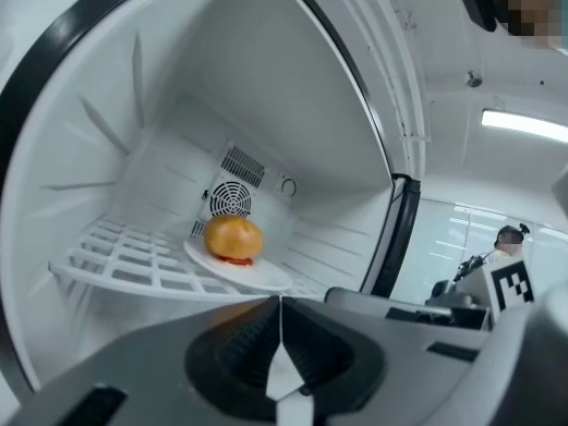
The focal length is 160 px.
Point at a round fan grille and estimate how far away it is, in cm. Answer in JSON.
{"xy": [231, 198], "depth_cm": 28.9}
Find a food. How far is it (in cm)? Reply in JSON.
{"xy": [233, 239], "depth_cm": 19.3}
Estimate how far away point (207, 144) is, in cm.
24.3
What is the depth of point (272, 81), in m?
0.16
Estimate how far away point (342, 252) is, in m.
0.30
